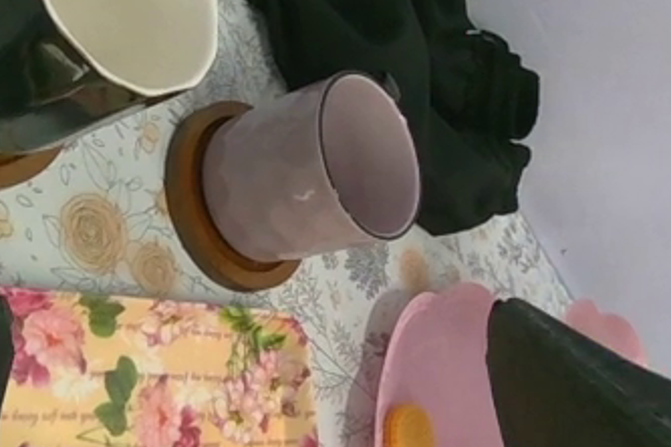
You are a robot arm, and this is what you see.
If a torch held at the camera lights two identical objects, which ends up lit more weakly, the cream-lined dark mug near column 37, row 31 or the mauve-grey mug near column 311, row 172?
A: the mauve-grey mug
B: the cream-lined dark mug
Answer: A
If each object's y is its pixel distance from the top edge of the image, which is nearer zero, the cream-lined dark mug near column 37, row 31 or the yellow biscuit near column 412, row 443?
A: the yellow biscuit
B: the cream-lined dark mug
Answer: B
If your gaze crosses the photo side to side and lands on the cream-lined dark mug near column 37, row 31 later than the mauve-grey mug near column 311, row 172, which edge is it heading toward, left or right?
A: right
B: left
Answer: B
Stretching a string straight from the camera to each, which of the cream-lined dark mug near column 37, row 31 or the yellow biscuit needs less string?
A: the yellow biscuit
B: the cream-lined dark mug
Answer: B
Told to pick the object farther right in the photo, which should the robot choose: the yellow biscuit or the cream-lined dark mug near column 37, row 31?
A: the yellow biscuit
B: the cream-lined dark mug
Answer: A
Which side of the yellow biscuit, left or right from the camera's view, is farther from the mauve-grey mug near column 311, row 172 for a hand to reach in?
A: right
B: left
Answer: A
